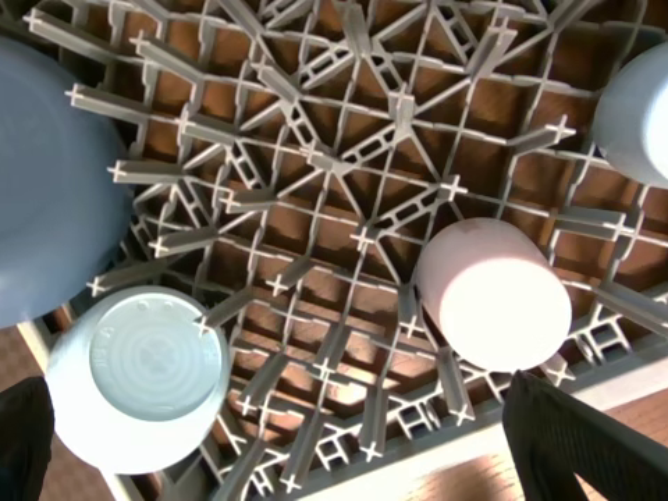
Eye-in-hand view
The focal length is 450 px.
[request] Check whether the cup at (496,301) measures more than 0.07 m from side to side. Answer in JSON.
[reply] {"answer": false}
